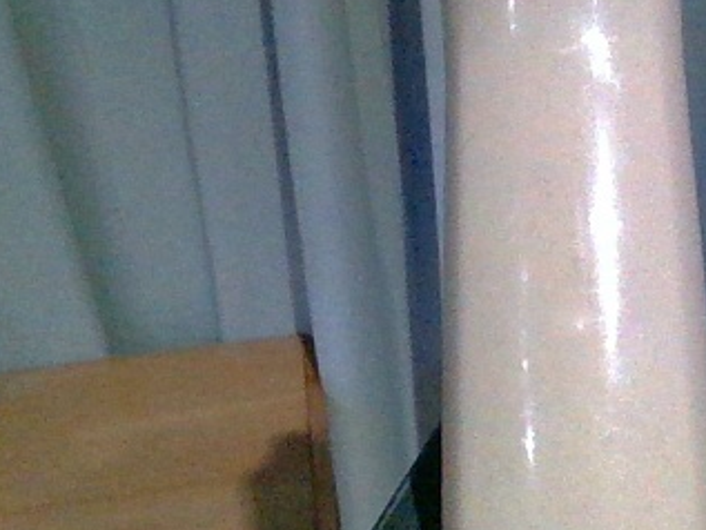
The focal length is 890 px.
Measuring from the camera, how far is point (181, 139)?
0.695 meters

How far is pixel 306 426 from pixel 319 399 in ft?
0.159

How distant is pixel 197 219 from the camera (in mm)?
722

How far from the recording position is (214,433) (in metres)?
0.652

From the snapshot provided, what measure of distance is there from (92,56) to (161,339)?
237mm

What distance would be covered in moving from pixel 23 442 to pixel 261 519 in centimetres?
21.4

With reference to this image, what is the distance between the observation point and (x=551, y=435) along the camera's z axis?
6.9 cm

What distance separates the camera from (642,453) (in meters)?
0.068

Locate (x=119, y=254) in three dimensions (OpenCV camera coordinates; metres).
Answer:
(-0.182, -0.008, 0.732)

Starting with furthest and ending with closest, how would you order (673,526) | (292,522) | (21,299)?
1. (21,299)
2. (292,522)
3. (673,526)

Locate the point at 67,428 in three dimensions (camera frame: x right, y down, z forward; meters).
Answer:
(-0.204, 0.119, 0.679)

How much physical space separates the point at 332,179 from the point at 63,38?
0.708ft

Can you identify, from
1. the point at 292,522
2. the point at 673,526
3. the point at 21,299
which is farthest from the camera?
the point at 21,299

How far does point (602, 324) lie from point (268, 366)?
26.53 inches

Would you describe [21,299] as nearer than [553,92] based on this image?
No

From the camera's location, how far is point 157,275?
2.428ft

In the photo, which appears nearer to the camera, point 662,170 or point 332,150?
point 662,170

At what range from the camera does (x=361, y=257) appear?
686 mm

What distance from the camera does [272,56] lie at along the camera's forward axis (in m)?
0.669

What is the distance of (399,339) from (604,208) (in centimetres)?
67.3

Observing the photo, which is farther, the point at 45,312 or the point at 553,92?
the point at 45,312

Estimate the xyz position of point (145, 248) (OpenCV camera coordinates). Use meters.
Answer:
(-0.161, -0.014, 0.729)

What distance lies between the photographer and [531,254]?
0.073 metres
